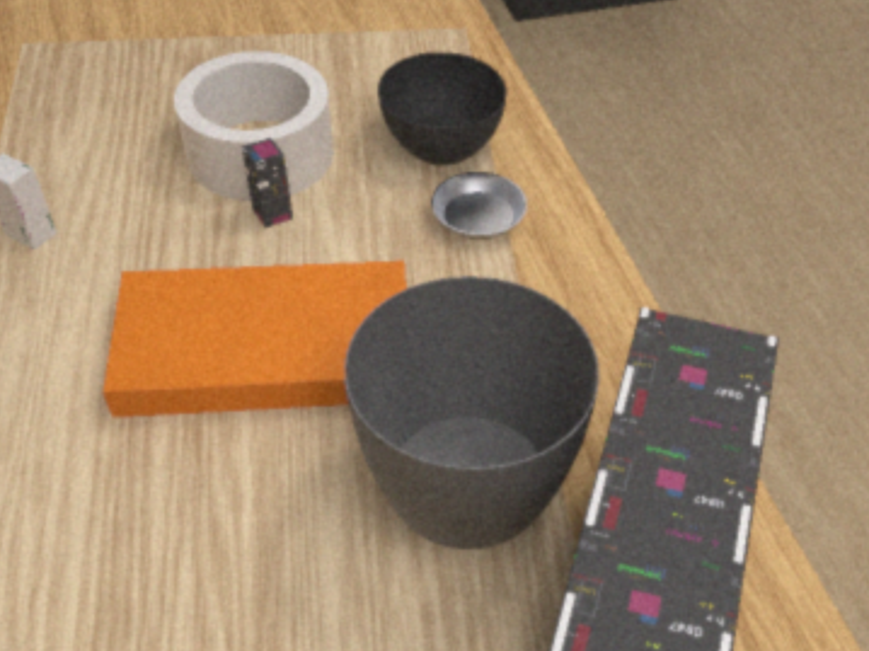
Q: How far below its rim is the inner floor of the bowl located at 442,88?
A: 4 centimetres
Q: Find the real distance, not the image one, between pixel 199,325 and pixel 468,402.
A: 16 centimetres
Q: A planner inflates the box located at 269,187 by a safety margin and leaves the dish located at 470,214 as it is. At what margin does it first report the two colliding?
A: 9 centimetres
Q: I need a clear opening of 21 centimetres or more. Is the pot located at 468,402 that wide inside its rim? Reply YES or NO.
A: NO
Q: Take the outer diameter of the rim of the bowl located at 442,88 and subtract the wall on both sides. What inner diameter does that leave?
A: 8 centimetres
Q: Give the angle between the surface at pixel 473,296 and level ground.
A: 87°
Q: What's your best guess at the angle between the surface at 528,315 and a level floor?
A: 86°
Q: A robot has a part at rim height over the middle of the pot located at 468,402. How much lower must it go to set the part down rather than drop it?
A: 9 centimetres
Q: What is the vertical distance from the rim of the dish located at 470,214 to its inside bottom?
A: 1 centimetre
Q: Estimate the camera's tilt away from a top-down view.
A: 43°
